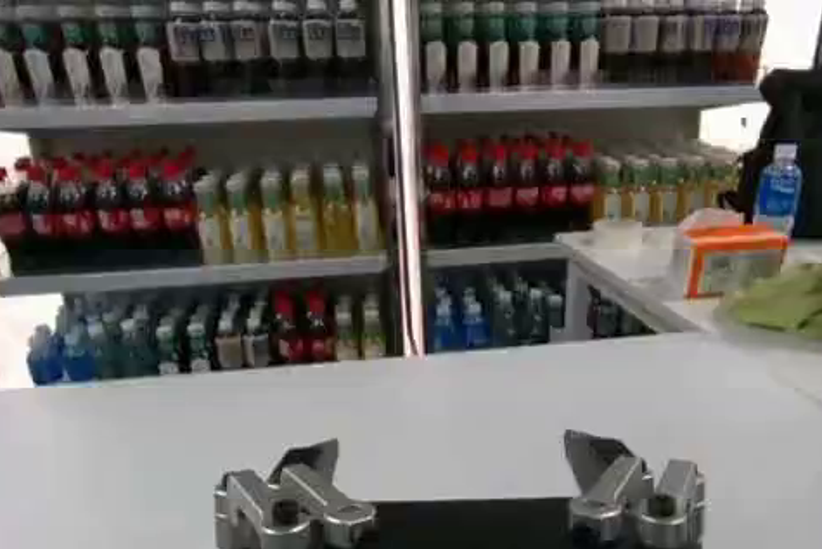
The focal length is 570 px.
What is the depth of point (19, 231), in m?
1.272
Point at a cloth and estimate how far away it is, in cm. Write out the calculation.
Location: (805, 302)
Edges: (785, 269), (803, 334)
Size in the image = √((803 − 785)² + (334 − 269)²) = 67 px
Physical size ≈ 8.7 cm
Distance = focal length × physical size / size in the image = 570 × 8.7 / 67 = 74.0 cm
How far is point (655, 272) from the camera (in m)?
1.007
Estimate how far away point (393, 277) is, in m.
1.355
